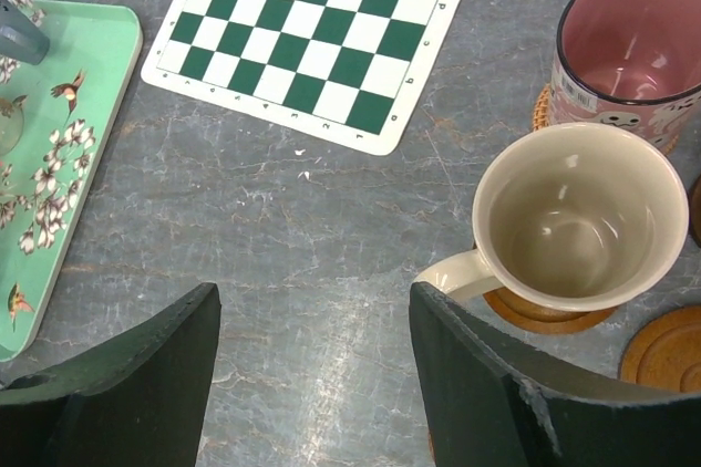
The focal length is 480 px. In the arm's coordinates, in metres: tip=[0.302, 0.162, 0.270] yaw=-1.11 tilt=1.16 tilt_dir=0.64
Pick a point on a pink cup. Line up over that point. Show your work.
Pink cup: pixel (655, 23)
Going straight down, the gripper lands at: (442, 329)
Error right in the image ≈ 0.151 m
Error up in the image ≈ 0.174 m
Image right, in the arm's axes = (cos(yaw), sin(yaw)) = (cos(-1.11), sin(-1.11)) = (0.445, -0.896)
Image up, in the arm's axes = (-sin(yaw), cos(yaw)) = (0.896, 0.445)
Move = error right × image right + error up × image up = 0.151 × (0.445, -0.896) + 0.174 × (0.896, 0.445) = (0.223, -0.058) m
Goal = tip + move = (0.302, 0.162) + (0.223, -0.058) = (0.525, 0.104) m
Length of the move = √(0.223² + (-0.058)²) = 0.230 m
Lined up before the move (within 0.02 m)? 0.230 ≥ 0.02, so no
